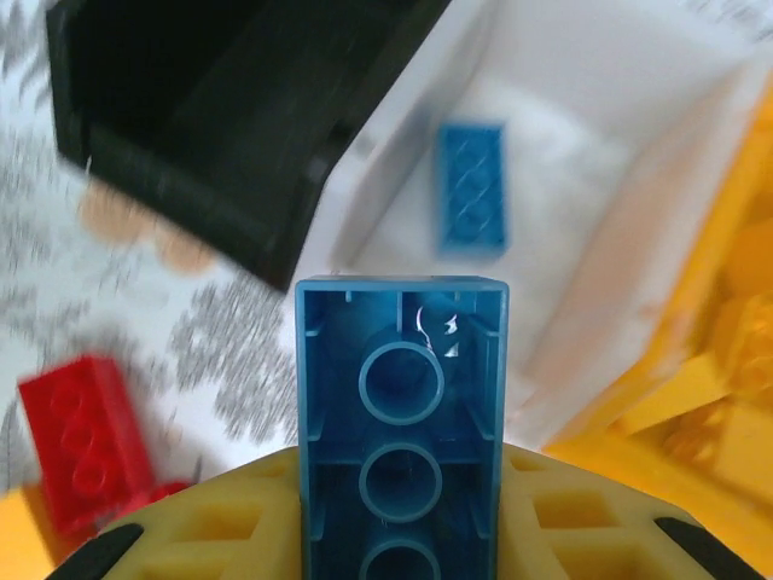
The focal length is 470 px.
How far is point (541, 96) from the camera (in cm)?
25.3
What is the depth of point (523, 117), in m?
0.255
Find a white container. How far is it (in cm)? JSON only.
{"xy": [623, 99], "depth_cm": 22.6}
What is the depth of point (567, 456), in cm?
18.6
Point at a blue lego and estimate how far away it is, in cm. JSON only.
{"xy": [401, 357], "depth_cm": 8.1}
